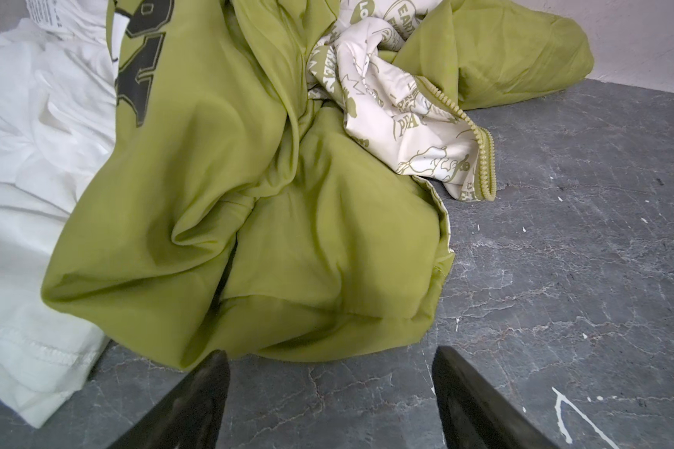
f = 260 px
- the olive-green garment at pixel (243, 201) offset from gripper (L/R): Left by 57 millimetres
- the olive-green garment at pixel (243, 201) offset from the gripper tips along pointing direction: 98 millimetres
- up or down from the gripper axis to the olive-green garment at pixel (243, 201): Up
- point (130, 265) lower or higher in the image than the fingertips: Higher
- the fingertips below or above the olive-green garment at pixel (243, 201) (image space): Below
